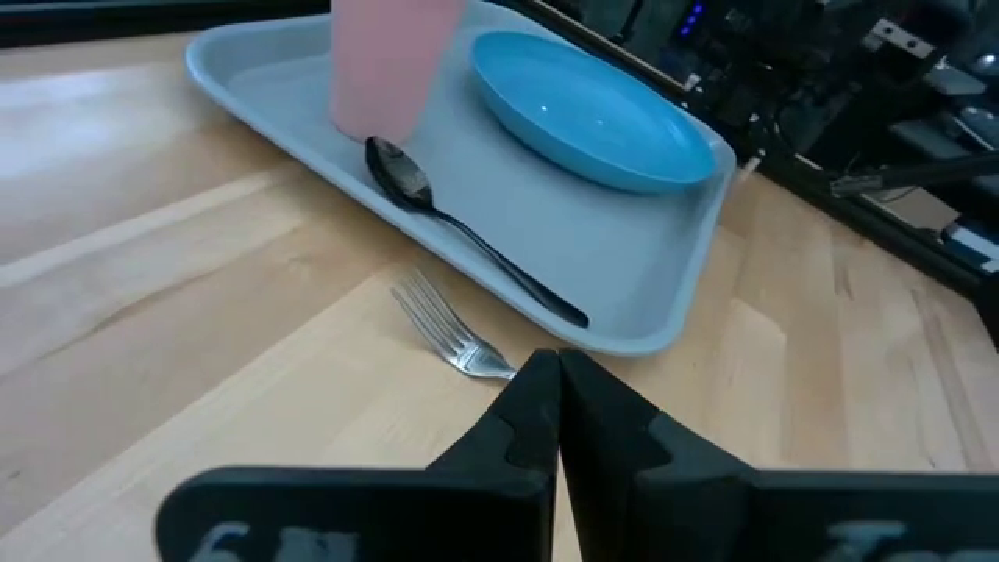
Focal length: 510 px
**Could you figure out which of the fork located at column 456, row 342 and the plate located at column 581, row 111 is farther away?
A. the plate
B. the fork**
A. the plate

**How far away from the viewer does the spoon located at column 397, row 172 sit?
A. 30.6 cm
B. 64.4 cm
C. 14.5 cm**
A. 30.6 cm

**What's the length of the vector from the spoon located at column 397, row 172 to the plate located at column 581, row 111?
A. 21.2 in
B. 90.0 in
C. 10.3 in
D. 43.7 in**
C. 10.3 in

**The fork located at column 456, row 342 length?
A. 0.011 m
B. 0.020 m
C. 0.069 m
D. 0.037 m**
C. 0.069 m

